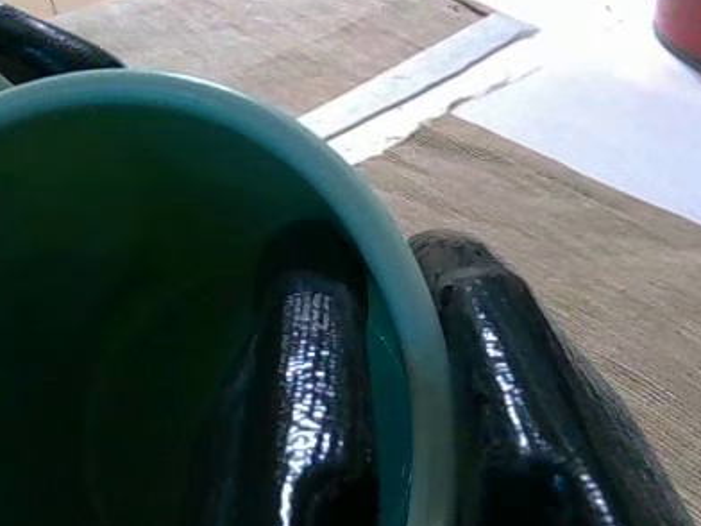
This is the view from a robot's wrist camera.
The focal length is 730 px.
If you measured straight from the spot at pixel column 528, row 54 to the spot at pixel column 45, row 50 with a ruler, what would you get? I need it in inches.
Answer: 9.3
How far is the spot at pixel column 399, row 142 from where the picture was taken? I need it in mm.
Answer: 269
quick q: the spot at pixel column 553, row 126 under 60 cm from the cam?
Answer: Yep
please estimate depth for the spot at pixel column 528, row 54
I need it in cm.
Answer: 32.5
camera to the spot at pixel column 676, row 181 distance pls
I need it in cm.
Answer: 24.9
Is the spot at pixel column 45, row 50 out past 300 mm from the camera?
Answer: Nope
